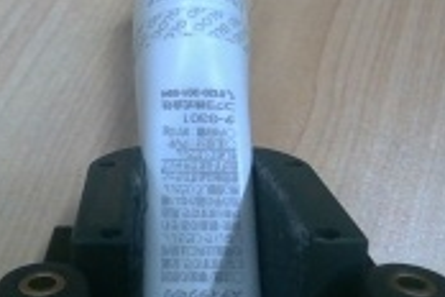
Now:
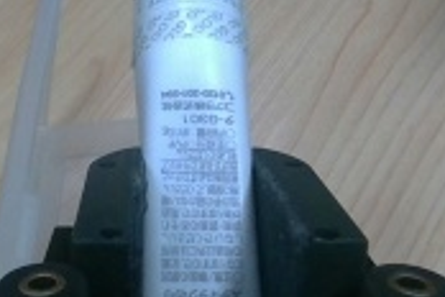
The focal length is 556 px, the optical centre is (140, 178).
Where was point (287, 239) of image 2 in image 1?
on the gripper
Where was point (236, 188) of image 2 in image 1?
moved
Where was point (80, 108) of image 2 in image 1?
out of view
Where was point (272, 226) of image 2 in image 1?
on the gripper
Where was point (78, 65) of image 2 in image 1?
out of view
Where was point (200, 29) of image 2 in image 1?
moved
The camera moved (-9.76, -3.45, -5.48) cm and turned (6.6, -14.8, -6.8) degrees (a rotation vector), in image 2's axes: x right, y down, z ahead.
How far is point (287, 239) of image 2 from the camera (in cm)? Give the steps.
Same point in image 1: it moves with the camera, so can't triangulate
Depth: about 7.8 cm
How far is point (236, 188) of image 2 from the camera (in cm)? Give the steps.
Same point in image 1: it moved, so can't triangulate
Depth: about 9.5 cm
